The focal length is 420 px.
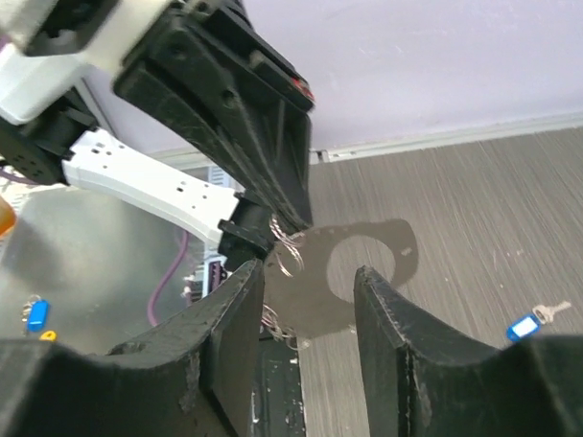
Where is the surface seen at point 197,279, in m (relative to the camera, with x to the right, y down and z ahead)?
(-0.138, 0.090, 0.619)

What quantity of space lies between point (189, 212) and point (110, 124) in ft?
1.25

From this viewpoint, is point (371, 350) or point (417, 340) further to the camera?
point (371, 350)

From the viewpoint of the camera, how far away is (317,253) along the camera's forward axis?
0.62m

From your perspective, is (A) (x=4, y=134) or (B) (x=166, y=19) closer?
(B) (x=166, y=19)

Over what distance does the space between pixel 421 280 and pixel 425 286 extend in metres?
0.01

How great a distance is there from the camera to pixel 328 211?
2.206ft

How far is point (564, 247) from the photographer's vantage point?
1.874 ft

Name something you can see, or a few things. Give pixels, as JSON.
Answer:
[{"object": "keyring", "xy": [288, 250]}]

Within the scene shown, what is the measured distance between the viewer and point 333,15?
0.64 metres

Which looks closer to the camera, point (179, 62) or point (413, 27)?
point (179, 62)

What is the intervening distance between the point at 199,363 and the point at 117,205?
0.73 meters

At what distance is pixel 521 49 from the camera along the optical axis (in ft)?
2.28

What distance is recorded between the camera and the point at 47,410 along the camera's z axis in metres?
0.04

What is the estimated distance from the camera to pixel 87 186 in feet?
1.61

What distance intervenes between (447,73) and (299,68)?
26.4 cm

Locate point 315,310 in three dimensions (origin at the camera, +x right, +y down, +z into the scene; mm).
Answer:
(34, 126, 563)

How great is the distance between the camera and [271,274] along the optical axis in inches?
23.66
